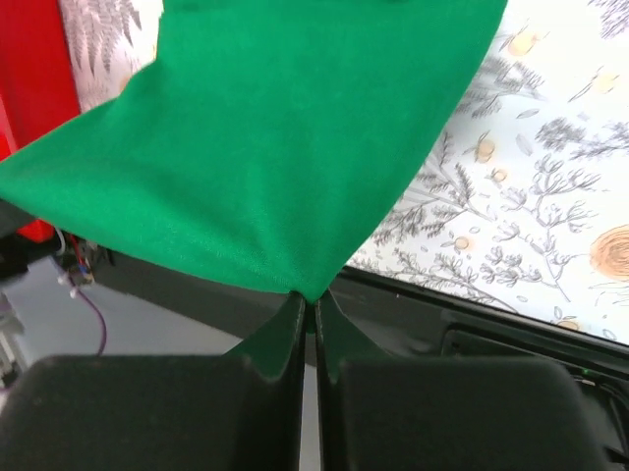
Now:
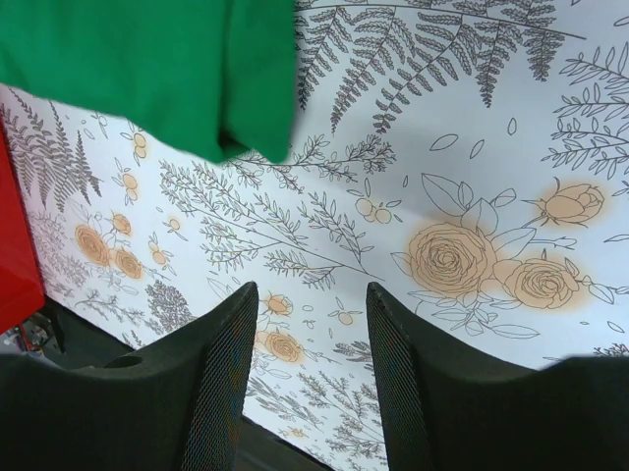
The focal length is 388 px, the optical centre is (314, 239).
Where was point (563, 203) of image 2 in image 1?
out of view
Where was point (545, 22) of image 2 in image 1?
out of view
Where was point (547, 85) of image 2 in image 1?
out of view
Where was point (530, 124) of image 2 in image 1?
out of view
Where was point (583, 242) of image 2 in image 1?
out of view
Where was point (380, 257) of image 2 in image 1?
out of view
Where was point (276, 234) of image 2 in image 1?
out of view
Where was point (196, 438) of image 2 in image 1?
on the gripper
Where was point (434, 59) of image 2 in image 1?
out of view
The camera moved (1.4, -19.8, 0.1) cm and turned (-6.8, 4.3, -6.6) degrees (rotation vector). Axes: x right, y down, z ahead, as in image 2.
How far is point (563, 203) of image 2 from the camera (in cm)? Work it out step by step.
Same point in image 1: out of view, so can't triangulate
Estimated depth ≈ 15.2 cm
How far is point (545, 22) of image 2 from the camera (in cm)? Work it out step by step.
Same point in image 1: out of view, so can't triangulate
Estimated depth ≈ 12.9 cm
